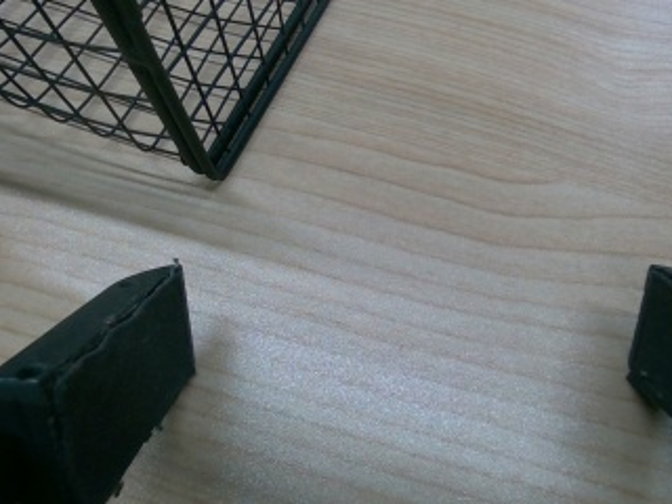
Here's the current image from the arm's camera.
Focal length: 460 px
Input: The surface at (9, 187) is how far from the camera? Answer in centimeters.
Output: 12.6 centimetres
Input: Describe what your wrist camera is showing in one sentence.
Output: Two dark gripper fingers are spread apart over a pale wood-grain surface, with the corner of a dark wire mesh basket at the top left.
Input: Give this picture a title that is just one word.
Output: Basket
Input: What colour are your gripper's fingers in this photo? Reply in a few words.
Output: Very dark, nearly black
